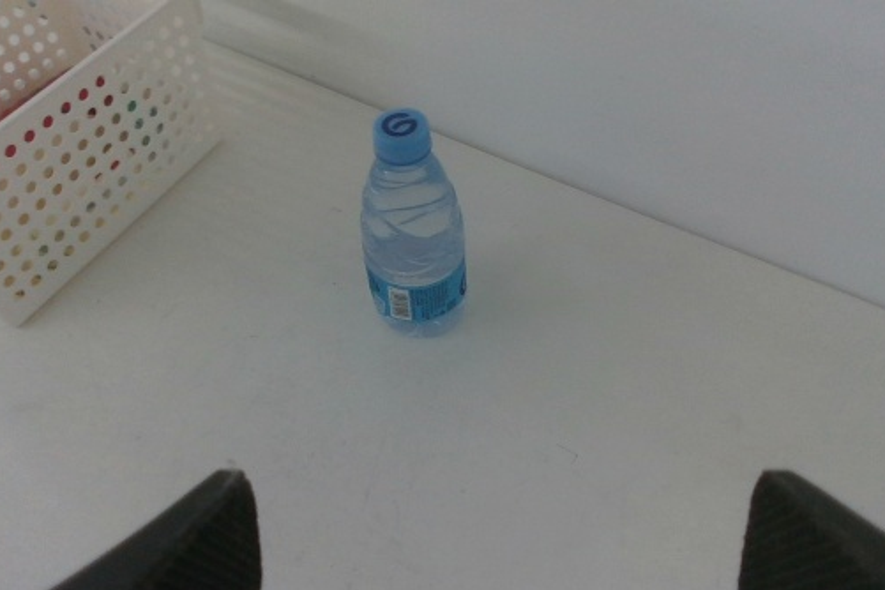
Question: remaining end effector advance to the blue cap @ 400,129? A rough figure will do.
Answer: 0.36 meters

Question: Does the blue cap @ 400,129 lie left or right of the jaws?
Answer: Left

